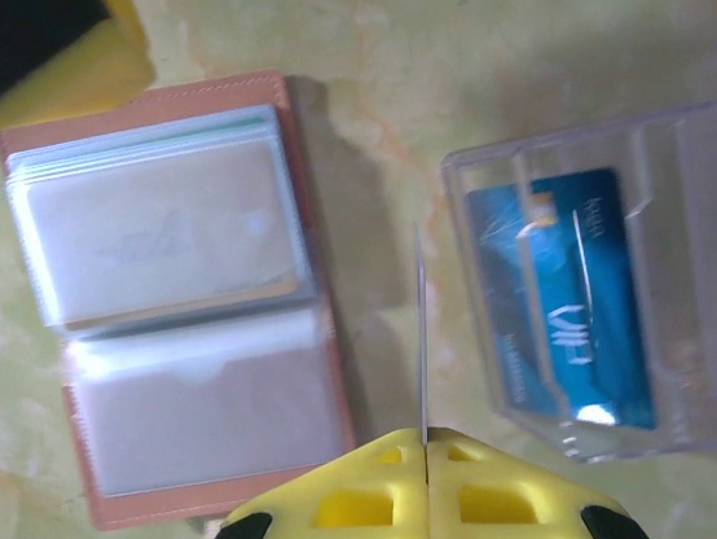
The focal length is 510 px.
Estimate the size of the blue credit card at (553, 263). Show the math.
Actual size ≈ 8.4 cm
Opposite edges: (540, 180), (578, 419)
Size in pixels = √((578 - 540)² + (419 - 180)²) = 242 px
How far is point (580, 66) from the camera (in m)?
0.18
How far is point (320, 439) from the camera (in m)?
0.19
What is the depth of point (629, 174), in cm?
14.7
